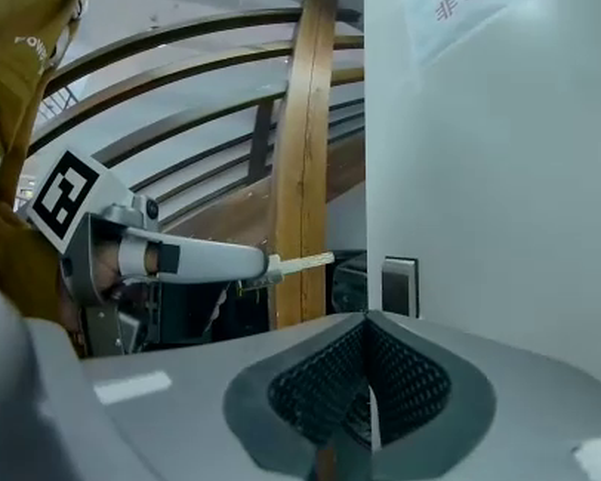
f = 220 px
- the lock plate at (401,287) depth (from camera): 0.295m
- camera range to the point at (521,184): 0.131m
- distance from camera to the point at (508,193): 0.145m
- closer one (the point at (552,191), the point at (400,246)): the point at (552,191)
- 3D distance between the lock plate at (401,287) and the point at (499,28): 0.360m
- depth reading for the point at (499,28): 0.112m
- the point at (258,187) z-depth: 0.805m
